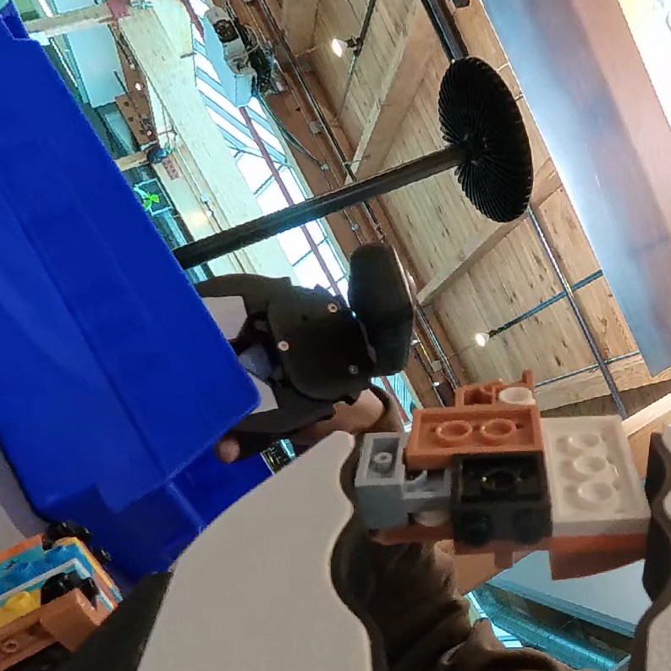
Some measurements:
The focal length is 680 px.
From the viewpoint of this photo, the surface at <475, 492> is eleven centimetres away.
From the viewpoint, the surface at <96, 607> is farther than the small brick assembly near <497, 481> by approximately six centimetres.
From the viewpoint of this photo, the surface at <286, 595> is nine centimetres away.
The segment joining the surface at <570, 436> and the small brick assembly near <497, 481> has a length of two centimetres.
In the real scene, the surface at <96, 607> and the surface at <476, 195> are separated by one hundred ninety-five centimetres, point to point.
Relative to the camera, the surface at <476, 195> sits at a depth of two hundred one centimetres.
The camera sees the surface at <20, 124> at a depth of forty-three centimetres.
